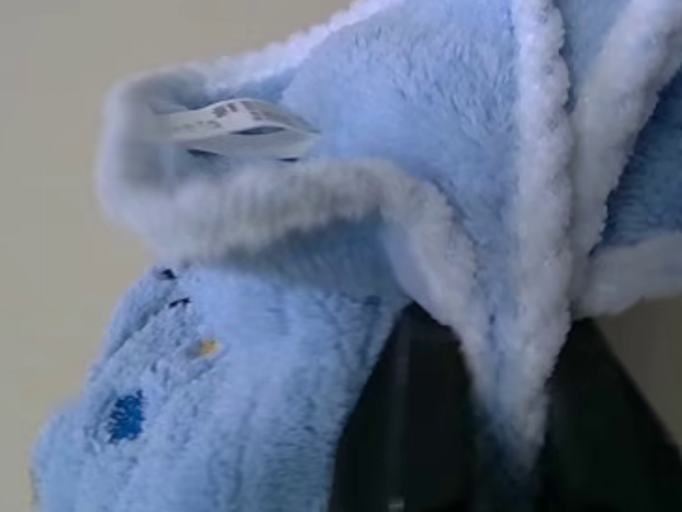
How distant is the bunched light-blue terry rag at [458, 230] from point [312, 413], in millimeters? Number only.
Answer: 34
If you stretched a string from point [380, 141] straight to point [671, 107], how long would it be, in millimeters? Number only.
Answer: 42
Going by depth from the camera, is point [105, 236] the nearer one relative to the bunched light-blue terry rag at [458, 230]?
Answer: No
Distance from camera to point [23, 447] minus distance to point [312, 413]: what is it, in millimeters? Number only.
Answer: 92
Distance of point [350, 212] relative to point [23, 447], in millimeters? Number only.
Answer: 137
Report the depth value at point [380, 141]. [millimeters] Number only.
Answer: 110
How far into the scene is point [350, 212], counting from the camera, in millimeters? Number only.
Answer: 104
